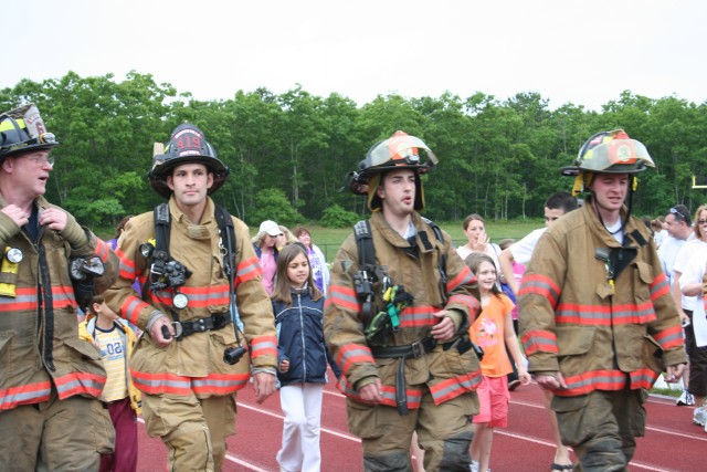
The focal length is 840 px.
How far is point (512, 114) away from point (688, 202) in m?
17.4

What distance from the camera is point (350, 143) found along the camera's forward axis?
7250cm

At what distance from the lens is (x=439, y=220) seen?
72.9 metres

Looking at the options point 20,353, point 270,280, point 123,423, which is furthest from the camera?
point 270,280

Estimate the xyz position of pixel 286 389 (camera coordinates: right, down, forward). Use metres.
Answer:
(-0.55, 1.27, 6.92)

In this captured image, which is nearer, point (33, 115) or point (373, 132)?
point (33, 115)

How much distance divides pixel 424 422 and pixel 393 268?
0.94m

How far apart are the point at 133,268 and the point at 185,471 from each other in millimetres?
1304

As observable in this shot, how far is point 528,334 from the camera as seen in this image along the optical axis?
505 centimetres

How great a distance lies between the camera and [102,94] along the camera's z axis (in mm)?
56938

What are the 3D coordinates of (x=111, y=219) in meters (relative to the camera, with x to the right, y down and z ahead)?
(-17.27, -1.18, 59.56)

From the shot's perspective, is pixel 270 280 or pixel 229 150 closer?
pixel 270 280

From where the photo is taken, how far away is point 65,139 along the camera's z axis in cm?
5612

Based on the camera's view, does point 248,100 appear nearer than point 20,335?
No

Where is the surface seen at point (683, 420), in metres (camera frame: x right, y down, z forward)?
(3.71, 2.08, 9.42)

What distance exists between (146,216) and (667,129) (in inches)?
2967

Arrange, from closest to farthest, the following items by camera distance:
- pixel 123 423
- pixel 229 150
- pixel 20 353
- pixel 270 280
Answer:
1. pixel 20 353
2. pixel 123 423
3. pixel 270 280
4. pixel 229 150

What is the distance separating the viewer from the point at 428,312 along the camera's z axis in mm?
5070

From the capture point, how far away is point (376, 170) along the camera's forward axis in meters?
5.32

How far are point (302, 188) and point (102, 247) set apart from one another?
68.8 meters

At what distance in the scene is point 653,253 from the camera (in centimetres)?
538

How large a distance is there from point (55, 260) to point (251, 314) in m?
1.29

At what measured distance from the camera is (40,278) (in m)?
4.58
